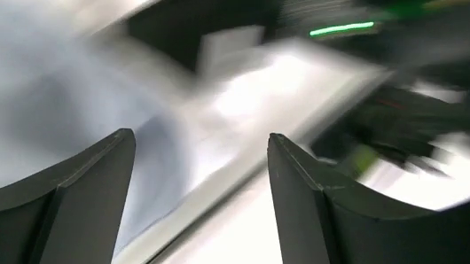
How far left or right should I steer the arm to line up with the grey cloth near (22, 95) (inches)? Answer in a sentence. I need to move sideways to line up with the grey cloth near (22, 95), and the move is 8.2 in to the left.
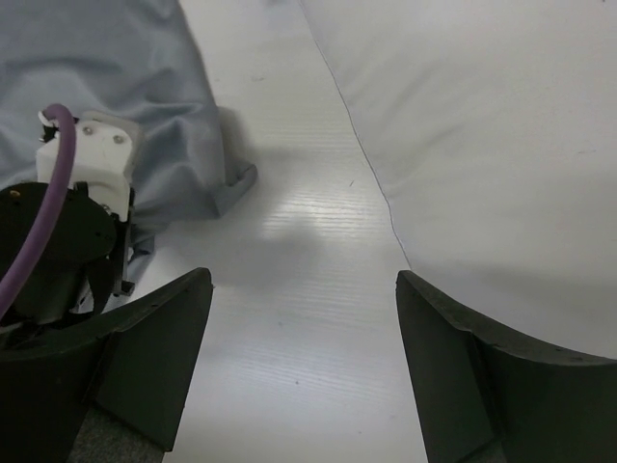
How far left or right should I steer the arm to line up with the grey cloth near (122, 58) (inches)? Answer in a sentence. I need to move sideways to line up with the grey cloth near (122, 58), and the move is 8.8 in to the left.
